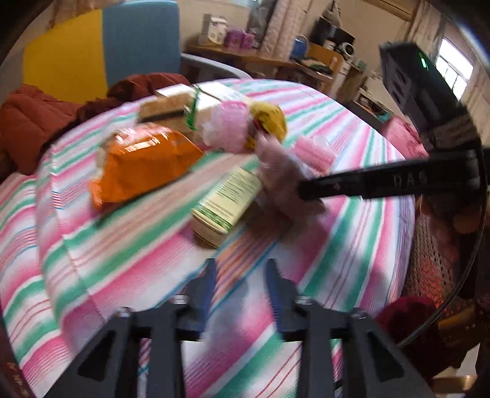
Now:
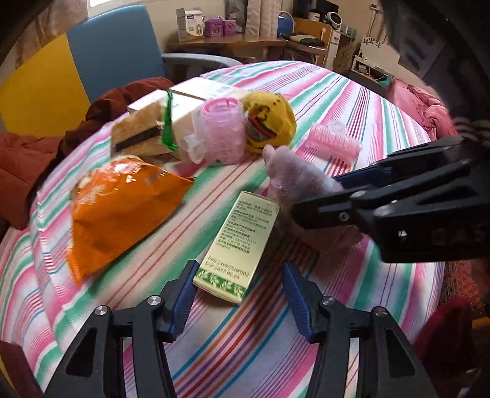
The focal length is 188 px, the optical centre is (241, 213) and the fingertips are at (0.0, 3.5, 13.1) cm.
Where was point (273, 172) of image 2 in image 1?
[264, 156]
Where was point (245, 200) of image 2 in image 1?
[240, 172]
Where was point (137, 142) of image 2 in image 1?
[163, 119]
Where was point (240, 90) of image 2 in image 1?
[249, 99]
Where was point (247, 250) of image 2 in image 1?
[236, 201]
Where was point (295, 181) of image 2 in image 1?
[280, 165]
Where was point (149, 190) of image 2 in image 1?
[173, 149]
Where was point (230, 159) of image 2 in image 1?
[231, 149]
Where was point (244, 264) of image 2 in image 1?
[232, 209]
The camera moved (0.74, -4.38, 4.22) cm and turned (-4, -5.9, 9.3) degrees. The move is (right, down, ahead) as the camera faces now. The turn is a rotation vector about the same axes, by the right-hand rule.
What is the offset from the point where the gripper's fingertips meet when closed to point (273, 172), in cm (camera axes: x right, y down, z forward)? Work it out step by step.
In image 1: (264, 156)
Lens distortion: too large to triangulate
Estimated depth ≈ 12.3 cm
Right of the camera ≈ 2.2 cm
Down from the camera ≈ -2.8 cm
Offset = (right, down, depth) − fingertips = (2.2, -2.8, 12.3) − (0.0, 3.5, 13.1) = (2.2, -6.3, -0.8) cm
Is that point where the fingertips would close? no
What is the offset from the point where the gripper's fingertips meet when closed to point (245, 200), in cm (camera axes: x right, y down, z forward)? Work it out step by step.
In image 1: (240, 172)
Lens distortion: small
With the camera's turn undone = (240, 172) rotated by (4, 5.9, -9.3) degrees = (252, 157)
Shift in y = 157 − 200 = -43 px
Pixels from centre = 157 − 213 = -56 px
Depth = (focal length × move down − pixels from centre × move ahead) ÷ shift = (188 × (-4.38) − (-56) × 4.22) ÷ (-43) = (-823.44 − (-236.32)) ÷ (-43) = -587.12 ÷ (-43) = 13.7 cm
Right of the camera = (x − centre x) × depth ÷ focal length = (245 − 241) × 13.7 ÷ 188 = 0.3 cm
Down from the camera = (y − centre y) × depth ÷ focal length = (200 − 213) × 13.7 ÷ 188 = -0.9 cm
Offset = (right, down, depth) − fingertips = (0.3, -0.9, 13.7) − (0.0, 3.5, 13.1) = (0.3, -4.4, 0.6) cm
Is that point where the fingertips would close? no
